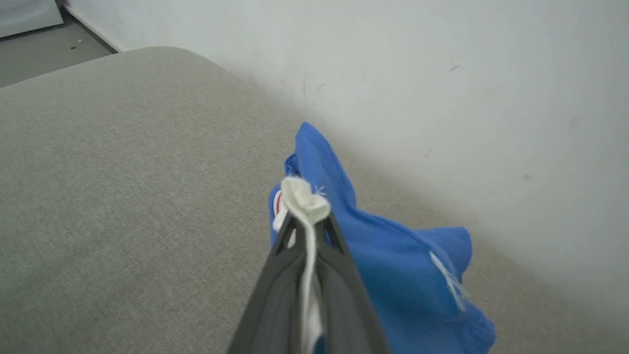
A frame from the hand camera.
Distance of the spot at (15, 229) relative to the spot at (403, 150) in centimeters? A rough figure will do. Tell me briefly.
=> Straight line: 49 centimetres.
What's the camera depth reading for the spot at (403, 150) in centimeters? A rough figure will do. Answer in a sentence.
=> The camera is 48 centimetres from the spot at (403, 150).
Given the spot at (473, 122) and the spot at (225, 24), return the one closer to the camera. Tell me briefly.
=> The spot at (473, 122).
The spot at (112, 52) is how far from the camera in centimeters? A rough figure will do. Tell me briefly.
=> 123 centimetres or so.
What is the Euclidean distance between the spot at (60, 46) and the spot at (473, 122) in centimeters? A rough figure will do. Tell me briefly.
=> About 163 centimetres, straight-line.
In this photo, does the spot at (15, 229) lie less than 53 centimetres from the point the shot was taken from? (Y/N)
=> Y.
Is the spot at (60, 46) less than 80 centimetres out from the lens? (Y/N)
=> N.
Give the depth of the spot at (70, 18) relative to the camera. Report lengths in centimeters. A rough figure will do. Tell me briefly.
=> Looks like 136 centimetres.
